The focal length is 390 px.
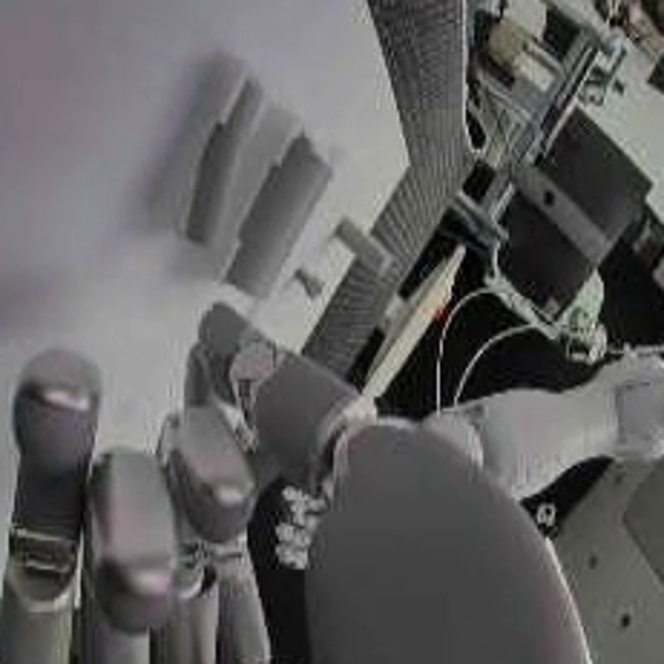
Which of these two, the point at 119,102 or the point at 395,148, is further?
the point at 395,148

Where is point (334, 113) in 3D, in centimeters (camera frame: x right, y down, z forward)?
(0.4, -9.7, 20.9)

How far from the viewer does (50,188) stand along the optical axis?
0.303 feet

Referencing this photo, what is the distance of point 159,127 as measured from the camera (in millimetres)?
118

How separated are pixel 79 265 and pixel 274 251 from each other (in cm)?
8.2

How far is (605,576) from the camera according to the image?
202.4cm

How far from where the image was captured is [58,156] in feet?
0.30

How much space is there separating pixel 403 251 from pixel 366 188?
29.4 centimetres

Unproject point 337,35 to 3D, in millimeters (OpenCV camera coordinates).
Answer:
(6, -114, 172)

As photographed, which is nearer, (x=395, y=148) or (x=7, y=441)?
(x=7, y=441)

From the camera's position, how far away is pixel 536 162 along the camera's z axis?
119.5cm

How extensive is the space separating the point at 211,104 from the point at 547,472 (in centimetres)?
48.6

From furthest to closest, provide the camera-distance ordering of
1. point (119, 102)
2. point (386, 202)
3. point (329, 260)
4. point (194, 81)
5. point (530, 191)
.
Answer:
point (530, 191), point (386, 202), point (329, 260), point (194, 81), point (119, 102)

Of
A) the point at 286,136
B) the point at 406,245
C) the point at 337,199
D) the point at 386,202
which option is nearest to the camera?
the point at 286,136

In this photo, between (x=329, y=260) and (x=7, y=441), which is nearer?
(x=7, y=441)

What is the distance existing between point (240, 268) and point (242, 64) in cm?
7.0

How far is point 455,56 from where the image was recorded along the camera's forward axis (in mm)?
327

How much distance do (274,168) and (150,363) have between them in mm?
97

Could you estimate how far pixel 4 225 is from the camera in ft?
0.27

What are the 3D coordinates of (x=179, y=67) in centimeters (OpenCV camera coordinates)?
(-4.5, -7.1, 11.2)

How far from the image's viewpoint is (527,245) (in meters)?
1.26

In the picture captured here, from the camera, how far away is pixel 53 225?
99 mm
